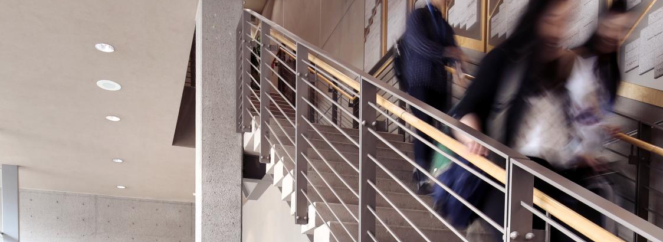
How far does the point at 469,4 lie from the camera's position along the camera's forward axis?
511cm

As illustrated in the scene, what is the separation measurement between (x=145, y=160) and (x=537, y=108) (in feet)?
33.6

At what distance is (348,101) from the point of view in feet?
22.3

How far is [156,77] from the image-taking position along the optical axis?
7892 millimetres

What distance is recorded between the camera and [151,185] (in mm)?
14998

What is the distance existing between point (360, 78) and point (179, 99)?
6311 mm

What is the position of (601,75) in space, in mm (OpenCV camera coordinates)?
(1217, -207, 3328)

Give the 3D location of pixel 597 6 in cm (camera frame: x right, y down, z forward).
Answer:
(130, -56, 359)

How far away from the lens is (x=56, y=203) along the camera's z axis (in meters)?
16.1

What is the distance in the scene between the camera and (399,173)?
4.51 m

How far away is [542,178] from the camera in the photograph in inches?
63.4

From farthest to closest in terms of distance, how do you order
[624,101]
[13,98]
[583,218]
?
[13,98]
[624,101]
[583,218]

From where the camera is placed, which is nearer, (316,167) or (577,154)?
(577,154)

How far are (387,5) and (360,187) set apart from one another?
408 centimetres

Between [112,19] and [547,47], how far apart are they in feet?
13.9

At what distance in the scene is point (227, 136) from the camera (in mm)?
5234

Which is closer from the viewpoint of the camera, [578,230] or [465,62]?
[578,230]

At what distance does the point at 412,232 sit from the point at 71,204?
46.6 ft

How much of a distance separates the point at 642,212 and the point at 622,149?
0.30 metres

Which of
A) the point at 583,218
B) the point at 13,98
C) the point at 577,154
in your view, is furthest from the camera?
the point at 13,98

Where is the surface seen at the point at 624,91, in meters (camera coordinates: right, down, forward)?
(1.36, -0.14, 3.43)

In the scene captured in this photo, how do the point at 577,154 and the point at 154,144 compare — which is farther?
the point at 154,144

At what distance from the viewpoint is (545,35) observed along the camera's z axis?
3.06 metres
